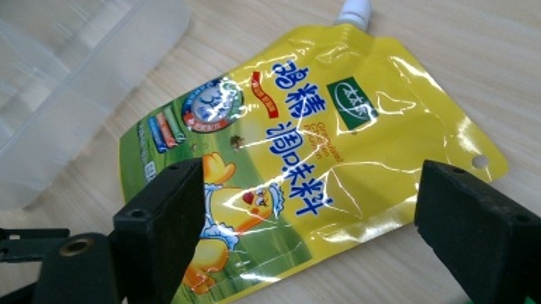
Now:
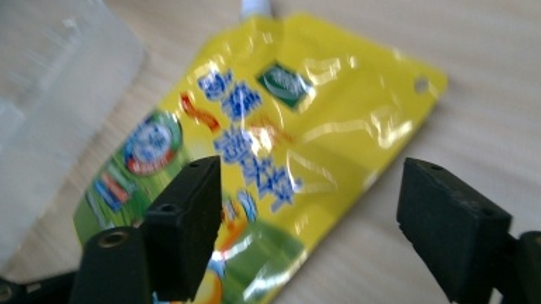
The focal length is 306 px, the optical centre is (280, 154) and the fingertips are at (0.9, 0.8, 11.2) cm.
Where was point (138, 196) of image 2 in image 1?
[183, 146]
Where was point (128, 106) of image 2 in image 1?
[169, 66]
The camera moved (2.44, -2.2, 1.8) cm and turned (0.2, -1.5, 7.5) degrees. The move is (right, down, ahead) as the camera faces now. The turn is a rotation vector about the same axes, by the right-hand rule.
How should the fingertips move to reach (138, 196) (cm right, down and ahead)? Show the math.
In image 1: (183, 146)
Lens distortion: small
Without the rotation = (183, 146) rotated by (-0.2, 1.5, -7.5) degrees = (192, 159)
Shift in x = 192 - 138 = 54 px
Pixels from centre = 192 - 280 = -88 px
Depth = (focal length * move right - pixels from centre * move ahead) / shift = (306 * 2.44 - (-88) * 1.8) / 54 = (746.64 - (-158.4)) / 54 = 905.04 / 54 = 16.8 cm
Right of the camera = (x - centre x) * depth / focal length = (138 - 280) * 16.8 / 306 = -7.8 cm
Down from the camera = (y - centre y) * depth / focal length = (196 - 154) * 16.8 / 306 = 2.3 cm
Offset = (right, down, depth) - fingertips = (-7.8, 2.3, 16.8) - (0.9, 0.8, 11.2) = (-8.7, 1.5, 5.6) cm
Between the fingers? no
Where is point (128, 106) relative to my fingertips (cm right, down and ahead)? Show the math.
In image 1: (169, 66)
Lens distortion: small
Without the rotation = (169, 66) rotated by (-0.2, 1.5, -7.5) degrees = (168, 83)
Shift in x = 168 - 128 = 40 px
Pixels from centre = 168 - 280 = -112 px
Depth = (focal length * move right - pixels from centre * move ahead) / shift = (306 * 2.44 - (-112) * 1.8) / 40 = (746.64 - (-201.6)) / 40 = 948.24 / 40 = 23.7 cm
Right of the camera = (x - centre x) * depth / focal length = (128 - 280) * 23.7 / 306 = -11.8 cm
Down from the camera = (y - centre y) * depth / focal length = (106 - 154) * 23.7 / 306 = -3.7 cm
Offset = (right, down, depth) - fingertips = (-11.8, -3.7, 23.7) - (0.9, 0.8, 11.2) = (-12.7, -4.5, 12.5) cm
Between the fingers? no
